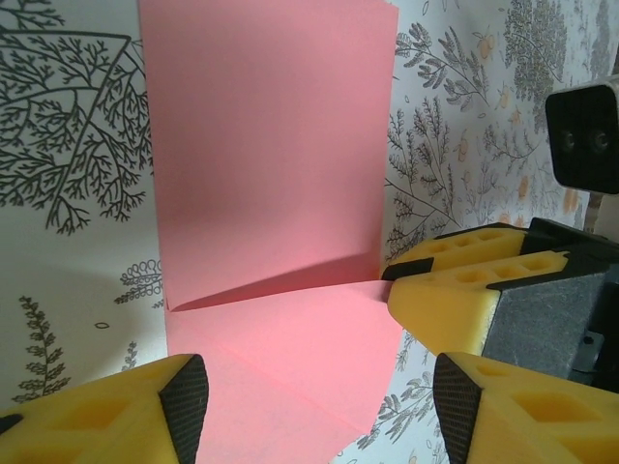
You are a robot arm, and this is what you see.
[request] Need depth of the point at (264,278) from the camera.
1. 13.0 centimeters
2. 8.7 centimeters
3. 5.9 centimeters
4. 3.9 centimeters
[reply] 1
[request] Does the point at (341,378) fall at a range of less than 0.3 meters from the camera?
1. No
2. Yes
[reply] 2
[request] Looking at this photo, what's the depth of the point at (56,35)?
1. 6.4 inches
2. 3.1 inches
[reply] 2
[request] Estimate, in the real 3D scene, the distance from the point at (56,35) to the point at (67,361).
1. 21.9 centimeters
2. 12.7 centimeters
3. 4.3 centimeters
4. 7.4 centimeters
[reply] 4
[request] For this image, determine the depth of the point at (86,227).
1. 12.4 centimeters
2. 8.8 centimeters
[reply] 2
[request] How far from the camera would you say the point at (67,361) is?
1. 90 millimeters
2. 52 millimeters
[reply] 1
